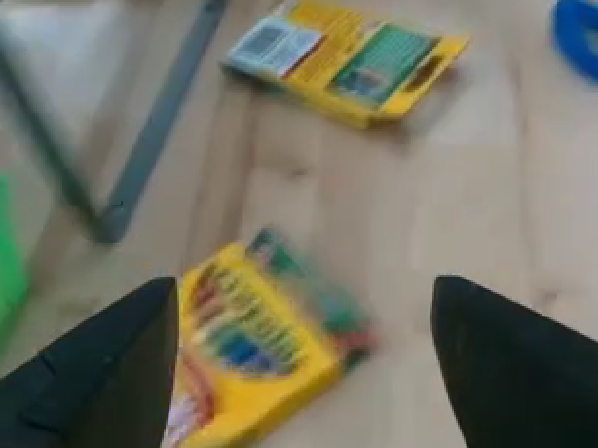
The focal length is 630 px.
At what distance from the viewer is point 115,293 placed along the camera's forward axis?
26.9 cm

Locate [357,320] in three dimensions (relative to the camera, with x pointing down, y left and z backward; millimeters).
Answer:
(36, -21, -240)

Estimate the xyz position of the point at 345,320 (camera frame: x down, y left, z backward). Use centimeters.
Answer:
(3.6, -1.7, -23.9)

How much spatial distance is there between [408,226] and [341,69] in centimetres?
10.2

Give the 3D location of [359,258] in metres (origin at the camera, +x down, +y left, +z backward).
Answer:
(0.014, -0.024, -0.265)

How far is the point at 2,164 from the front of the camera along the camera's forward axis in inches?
13.02

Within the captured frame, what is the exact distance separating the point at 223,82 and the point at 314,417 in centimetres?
19.9

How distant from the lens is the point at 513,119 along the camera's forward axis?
11.97 inches

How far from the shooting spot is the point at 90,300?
0.267 metres

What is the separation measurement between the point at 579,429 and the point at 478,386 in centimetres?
2.3

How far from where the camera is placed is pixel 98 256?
0.926 ft

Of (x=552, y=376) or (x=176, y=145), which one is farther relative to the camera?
(x=176, y=145)

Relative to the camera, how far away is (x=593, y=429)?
69mm

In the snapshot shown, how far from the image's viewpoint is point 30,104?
0.723ft

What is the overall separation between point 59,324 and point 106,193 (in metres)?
0.073

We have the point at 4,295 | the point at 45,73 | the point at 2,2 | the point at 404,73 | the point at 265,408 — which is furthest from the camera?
the point at 2,2

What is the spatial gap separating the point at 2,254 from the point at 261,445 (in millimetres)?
126

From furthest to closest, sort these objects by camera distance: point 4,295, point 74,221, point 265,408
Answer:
1. point 74,221
2. point 4,295
3. point 265,408

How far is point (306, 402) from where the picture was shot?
226 mm

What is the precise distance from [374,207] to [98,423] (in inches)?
8.78

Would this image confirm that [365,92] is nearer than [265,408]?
No

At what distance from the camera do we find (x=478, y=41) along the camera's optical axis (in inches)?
13.58

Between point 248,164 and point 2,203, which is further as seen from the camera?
point 248,164
